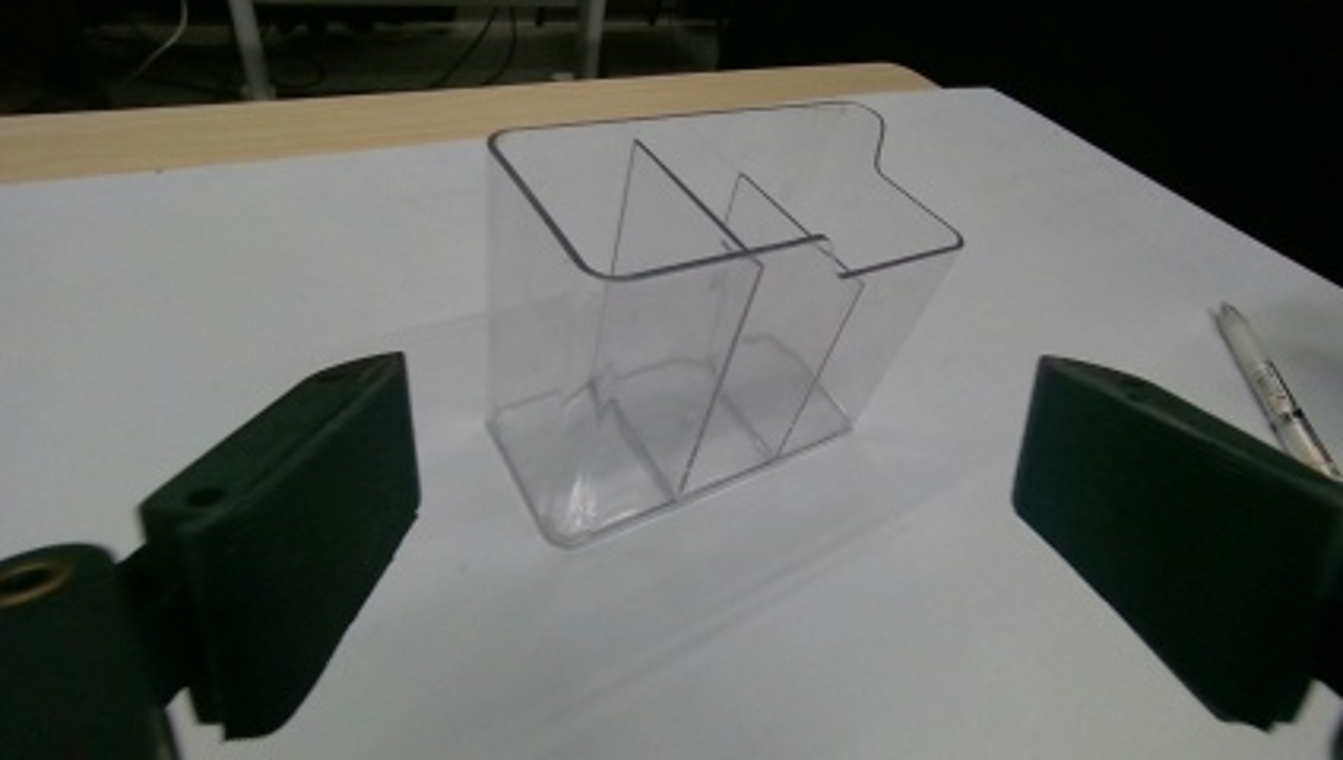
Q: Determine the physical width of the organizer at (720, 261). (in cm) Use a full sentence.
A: The real-world width of the organizer at (720, 261) is close to 13.2cm.
